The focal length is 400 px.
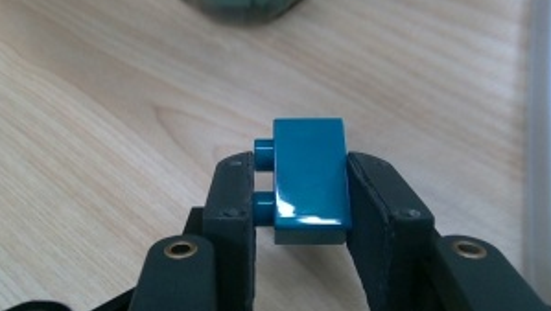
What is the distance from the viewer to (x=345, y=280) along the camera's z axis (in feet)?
0.396

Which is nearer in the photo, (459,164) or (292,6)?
(459,164)

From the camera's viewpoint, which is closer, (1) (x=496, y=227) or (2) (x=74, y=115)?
(1) (x=496, y=227)

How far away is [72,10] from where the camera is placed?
7.41 inches

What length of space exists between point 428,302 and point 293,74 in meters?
0.107

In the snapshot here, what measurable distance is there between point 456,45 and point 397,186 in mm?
102

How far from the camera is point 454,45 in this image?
0.159 metres

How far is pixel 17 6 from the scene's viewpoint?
193mm

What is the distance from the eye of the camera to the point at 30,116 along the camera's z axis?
0.527ft

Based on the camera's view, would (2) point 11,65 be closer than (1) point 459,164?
No

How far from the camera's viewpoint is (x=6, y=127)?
0.522ft

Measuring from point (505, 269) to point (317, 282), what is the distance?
0.065 metres

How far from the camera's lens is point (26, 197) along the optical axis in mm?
143

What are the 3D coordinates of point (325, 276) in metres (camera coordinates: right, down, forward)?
(0.015, 0.037, 0.122)

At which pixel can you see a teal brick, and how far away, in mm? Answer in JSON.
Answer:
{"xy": [308, 179], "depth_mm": 96}

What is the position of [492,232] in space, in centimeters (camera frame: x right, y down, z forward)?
(6.7, 2.4, 12.4)

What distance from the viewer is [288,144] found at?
0.339 ft

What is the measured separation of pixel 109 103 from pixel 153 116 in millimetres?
21
